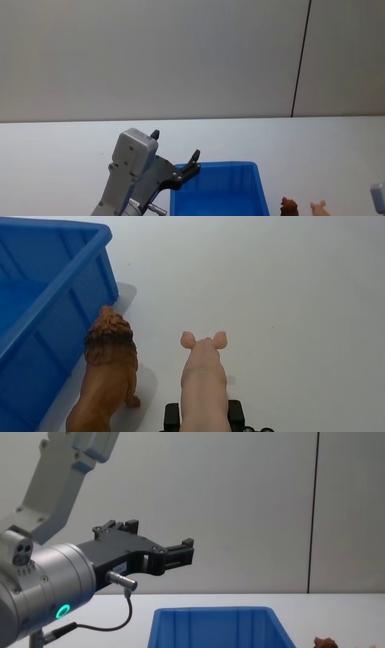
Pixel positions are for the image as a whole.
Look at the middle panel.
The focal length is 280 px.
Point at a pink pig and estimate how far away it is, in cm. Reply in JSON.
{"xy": [203, 382], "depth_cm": 16.1}
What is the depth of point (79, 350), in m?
0.239
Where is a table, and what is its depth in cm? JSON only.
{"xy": [324, 276], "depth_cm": 29.8}
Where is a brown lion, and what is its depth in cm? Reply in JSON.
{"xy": [108, 382], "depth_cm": 16.8}
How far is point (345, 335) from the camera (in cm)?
24.4
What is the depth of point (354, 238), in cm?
34.2
